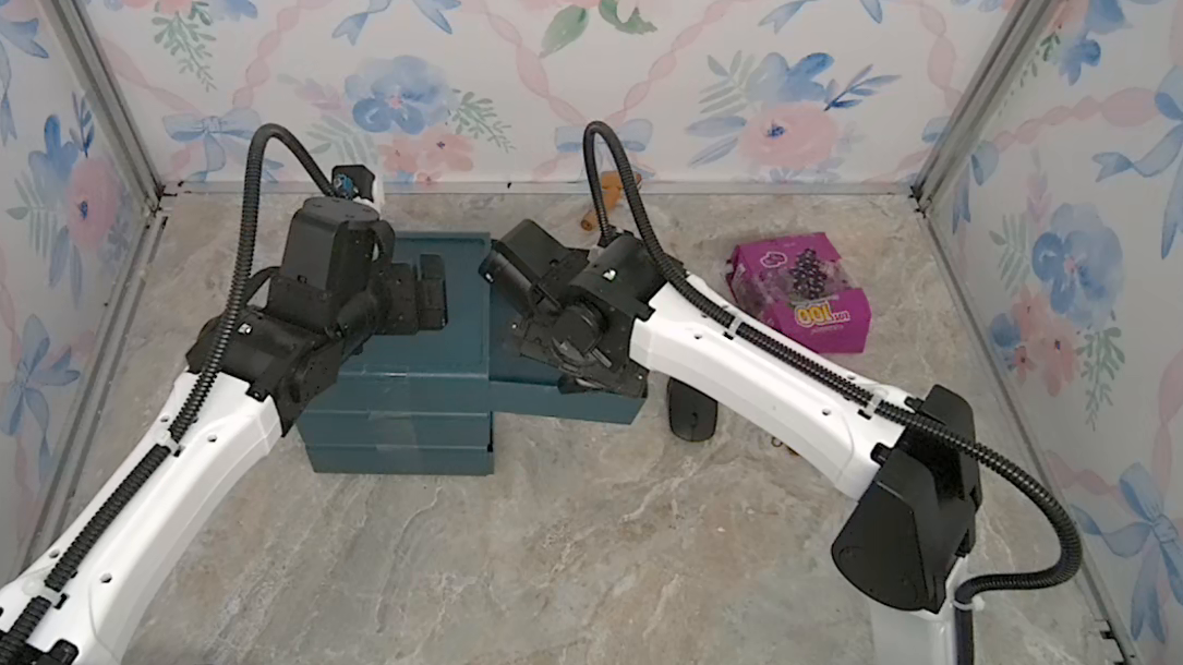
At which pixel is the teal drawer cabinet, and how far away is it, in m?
(410, 406), 0.819 m
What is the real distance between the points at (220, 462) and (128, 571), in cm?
7.7
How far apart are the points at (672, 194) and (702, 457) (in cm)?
43.3
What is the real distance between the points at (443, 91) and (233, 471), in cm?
75.2
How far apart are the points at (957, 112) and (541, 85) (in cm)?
59.3
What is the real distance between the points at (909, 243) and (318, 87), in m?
0.88
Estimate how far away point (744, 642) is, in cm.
83.6
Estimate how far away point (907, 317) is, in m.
1.09
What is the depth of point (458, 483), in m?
0.94
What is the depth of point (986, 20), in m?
1.06
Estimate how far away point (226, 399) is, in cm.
51.0
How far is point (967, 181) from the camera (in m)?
1.18
